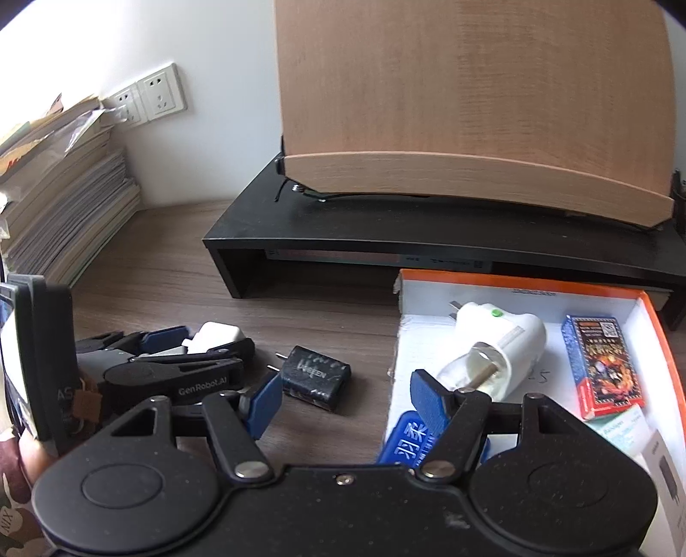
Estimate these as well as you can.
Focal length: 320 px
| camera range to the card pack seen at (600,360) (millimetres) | 184 |
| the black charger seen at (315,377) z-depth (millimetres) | 217 |
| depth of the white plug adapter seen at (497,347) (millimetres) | 173 |
